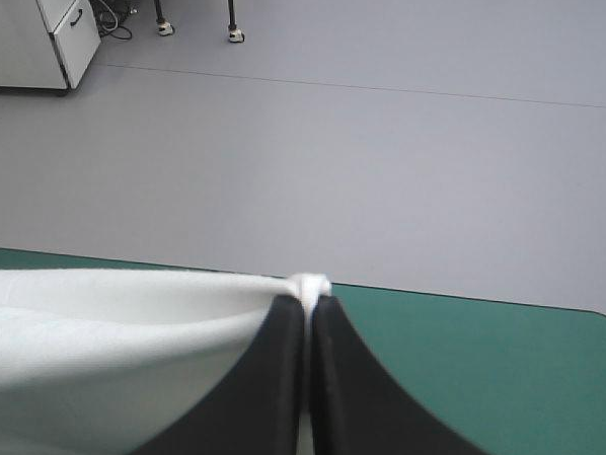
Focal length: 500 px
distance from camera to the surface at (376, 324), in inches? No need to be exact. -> 20
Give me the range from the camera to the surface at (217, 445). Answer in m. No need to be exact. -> 0.06
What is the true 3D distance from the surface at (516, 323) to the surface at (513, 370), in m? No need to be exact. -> 0.06
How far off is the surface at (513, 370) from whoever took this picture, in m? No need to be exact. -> 0.50
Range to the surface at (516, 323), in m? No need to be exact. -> 0.53
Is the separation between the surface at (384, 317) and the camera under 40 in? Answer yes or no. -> Yes.
